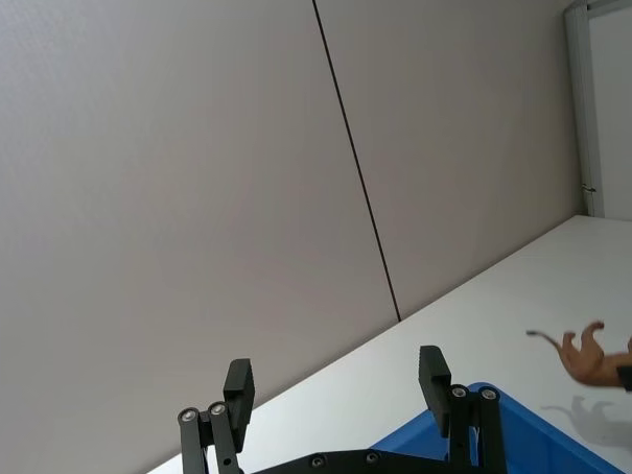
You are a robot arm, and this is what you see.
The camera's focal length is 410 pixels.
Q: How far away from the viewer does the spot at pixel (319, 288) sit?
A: 53.9 centimetres
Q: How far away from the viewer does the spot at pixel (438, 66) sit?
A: 56.7 centimetres
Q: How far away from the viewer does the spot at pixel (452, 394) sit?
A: 15.5 centimetres
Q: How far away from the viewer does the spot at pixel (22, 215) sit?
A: 38.3 centimetres
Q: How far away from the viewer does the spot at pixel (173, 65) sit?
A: 42.2 centimetres
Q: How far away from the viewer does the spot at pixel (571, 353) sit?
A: 33.3 centimetres
